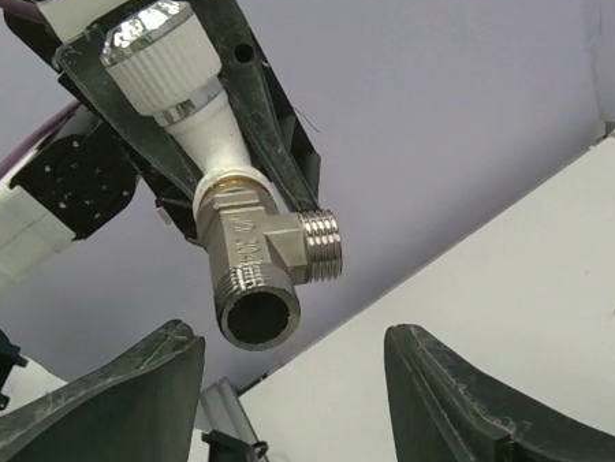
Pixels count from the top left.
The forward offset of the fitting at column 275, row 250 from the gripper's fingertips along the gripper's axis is 0.7 inches.
